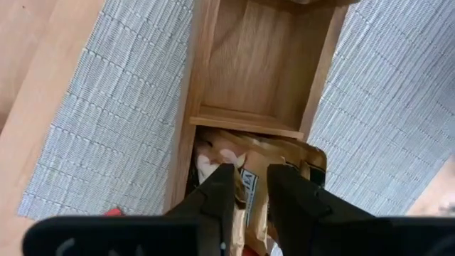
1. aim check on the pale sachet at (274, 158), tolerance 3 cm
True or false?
true
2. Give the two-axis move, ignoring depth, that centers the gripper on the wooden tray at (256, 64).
0.9 cm right, then 4.2 cm up
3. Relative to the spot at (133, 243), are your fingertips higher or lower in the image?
higher
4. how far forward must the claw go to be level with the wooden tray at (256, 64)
6.9 cm
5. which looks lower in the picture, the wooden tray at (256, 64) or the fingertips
the fingertips
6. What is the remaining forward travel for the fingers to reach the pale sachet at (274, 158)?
0.7 cm
